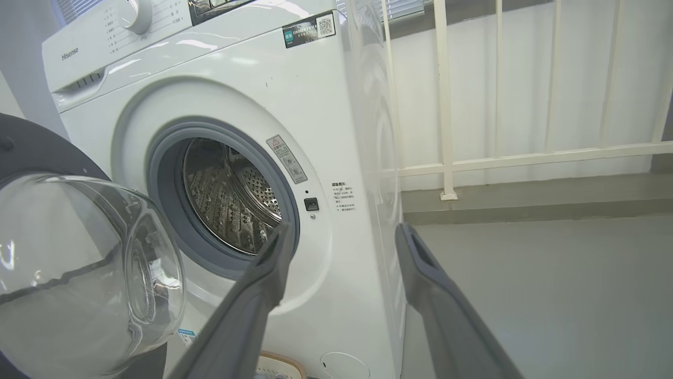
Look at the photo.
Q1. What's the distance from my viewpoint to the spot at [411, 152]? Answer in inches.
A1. ~43.4 in

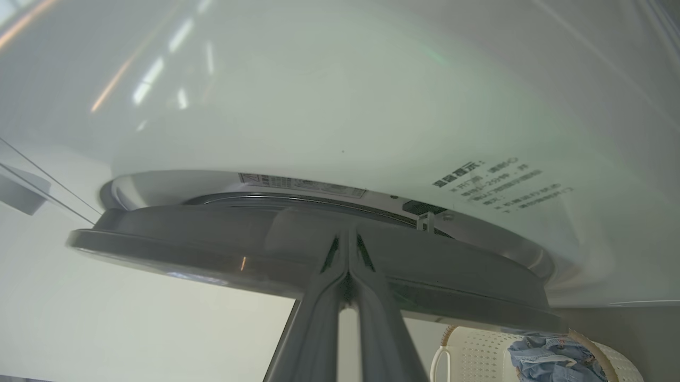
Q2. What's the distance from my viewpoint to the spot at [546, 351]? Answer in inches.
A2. ~14.7 in

